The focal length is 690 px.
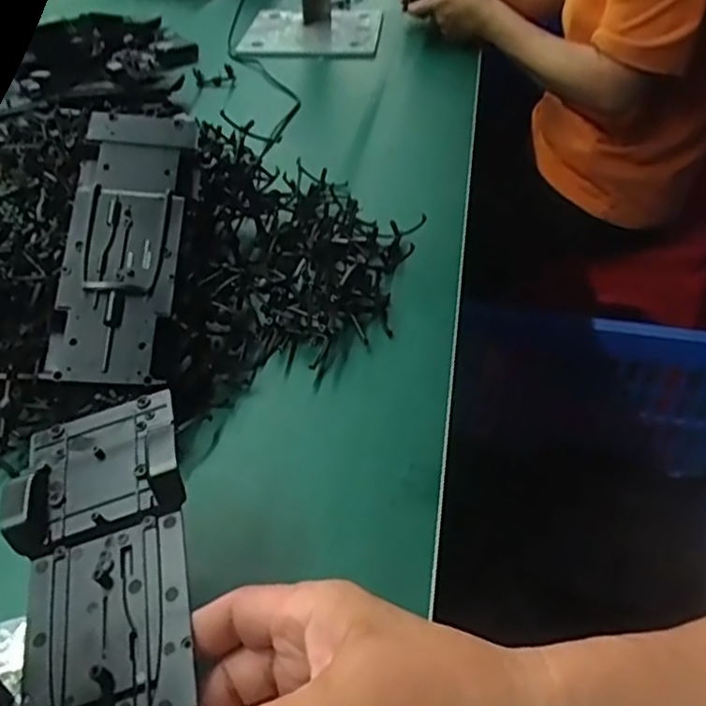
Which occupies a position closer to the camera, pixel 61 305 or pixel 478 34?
pixel 61 305

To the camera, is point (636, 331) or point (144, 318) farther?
point (636, 331)

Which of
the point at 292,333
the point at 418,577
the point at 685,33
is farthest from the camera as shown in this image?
the point at 685,33

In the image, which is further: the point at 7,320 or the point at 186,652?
the point at 7,320

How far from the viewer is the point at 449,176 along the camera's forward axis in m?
0.726

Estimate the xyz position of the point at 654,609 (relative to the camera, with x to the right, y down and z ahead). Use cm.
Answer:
(44.0, 37.4, 100.3)

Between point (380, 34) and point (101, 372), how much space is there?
80.0 cm

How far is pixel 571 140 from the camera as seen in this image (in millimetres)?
1002

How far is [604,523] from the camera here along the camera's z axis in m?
1.039

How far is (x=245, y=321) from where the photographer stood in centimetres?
48.5

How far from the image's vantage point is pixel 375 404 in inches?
17.49

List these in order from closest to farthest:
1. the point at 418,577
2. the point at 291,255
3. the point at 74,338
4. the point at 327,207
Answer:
the point at 418,577, the point at 74,338, the point at 291,255, the point at 327,207

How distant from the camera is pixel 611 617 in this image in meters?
0.995

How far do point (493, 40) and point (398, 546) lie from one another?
83.2 cm

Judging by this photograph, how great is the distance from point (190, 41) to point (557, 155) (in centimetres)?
56.5

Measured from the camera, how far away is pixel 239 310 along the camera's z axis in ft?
1.618

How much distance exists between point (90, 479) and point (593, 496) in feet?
2.931

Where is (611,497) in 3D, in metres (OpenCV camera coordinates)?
(0.396, 0.221, 1.049)

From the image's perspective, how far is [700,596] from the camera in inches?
39.91

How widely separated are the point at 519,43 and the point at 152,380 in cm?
77.1

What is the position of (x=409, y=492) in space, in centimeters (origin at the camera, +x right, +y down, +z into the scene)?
(3.2, 8.0, 39.0)

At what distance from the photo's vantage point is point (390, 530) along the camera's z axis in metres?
0.373

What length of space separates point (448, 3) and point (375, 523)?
859 mm
